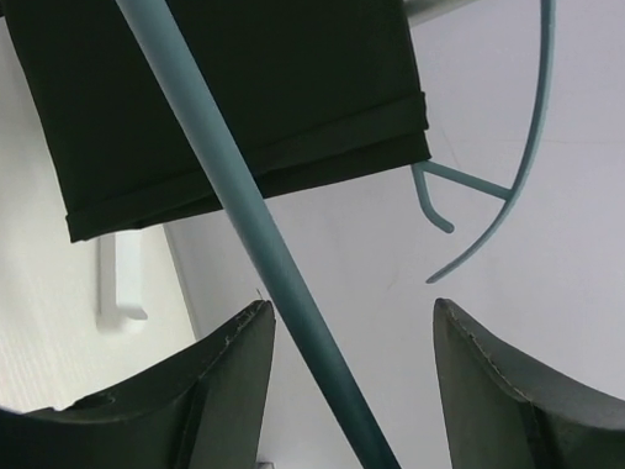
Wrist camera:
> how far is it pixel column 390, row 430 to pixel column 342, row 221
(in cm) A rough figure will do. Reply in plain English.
Straight-line distance, pixel column 390, row 430 to pixel column 342, row 221: 24 cm.
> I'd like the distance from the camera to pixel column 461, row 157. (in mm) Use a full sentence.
Pixel column 461, row 157 has a depth from the camera of 455 mm.
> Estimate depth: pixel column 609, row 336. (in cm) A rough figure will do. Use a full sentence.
Pixel column 609, row 336 sits 43 cm from the camera.
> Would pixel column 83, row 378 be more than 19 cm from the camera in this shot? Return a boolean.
True
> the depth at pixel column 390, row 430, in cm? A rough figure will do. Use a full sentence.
Relative to the camera, pixel column 390, row 430 sits at a depth of 53 cm.
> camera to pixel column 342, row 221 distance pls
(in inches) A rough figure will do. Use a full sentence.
Pixel column 342, row 221 is at a depth of 20 in.
